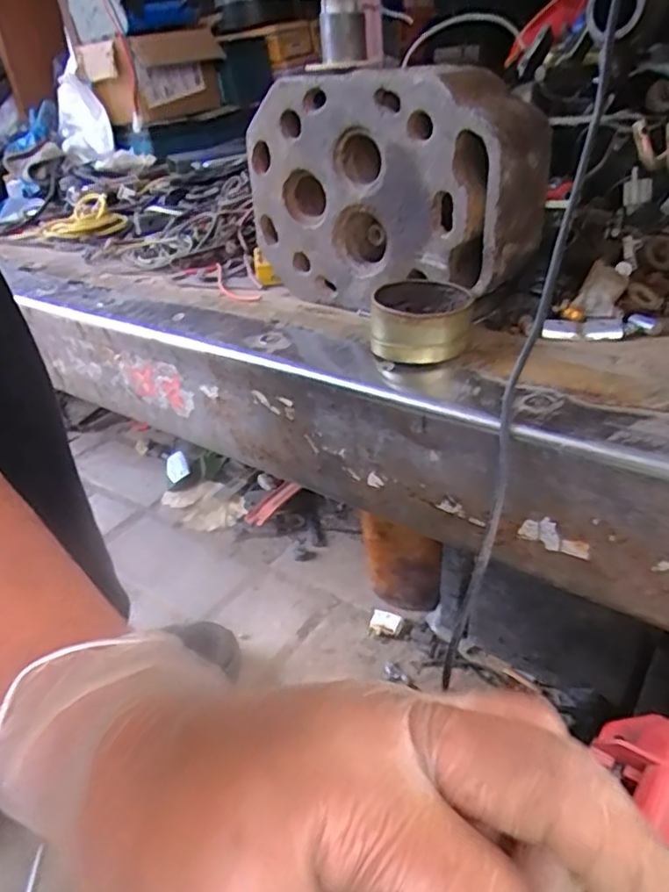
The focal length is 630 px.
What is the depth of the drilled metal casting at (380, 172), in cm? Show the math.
Edge pixels: (250, 184), (548, 184)
Actual size: about 22.1 cm
Size in the image = 548 - 250 = 298 px
Distance = focal length * actual size / size in the image = 630 * 22.1 / 298 = 46.7 cm
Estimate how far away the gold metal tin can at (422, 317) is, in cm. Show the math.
Edge pixels: (370, 322), (471, 322)
Actual size: about 6.7 cm
Size in the image = 471 - 370 = 101 px
Distance = focal length * actual size / size in the image = 630 * 6.7 / 101 = 41.8 cm
